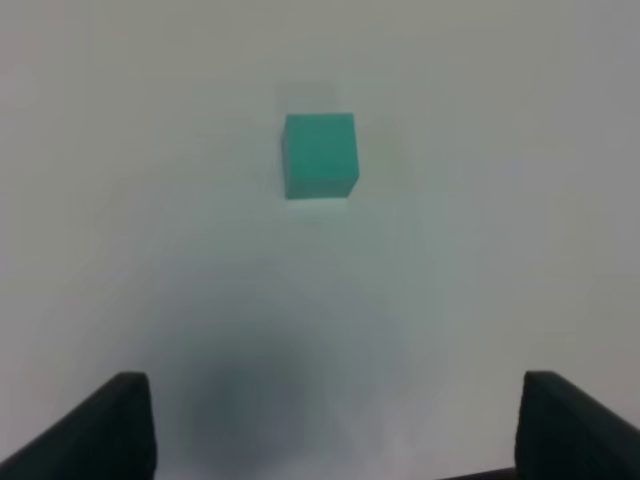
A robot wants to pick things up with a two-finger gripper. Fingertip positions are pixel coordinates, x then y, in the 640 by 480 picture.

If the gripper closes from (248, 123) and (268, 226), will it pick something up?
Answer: No

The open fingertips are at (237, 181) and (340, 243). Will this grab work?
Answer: No

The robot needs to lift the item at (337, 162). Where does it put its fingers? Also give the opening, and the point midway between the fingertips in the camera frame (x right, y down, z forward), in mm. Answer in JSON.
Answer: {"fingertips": [[265, 166], [366, 163]], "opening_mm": 61, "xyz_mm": [-5, -48, 364]}

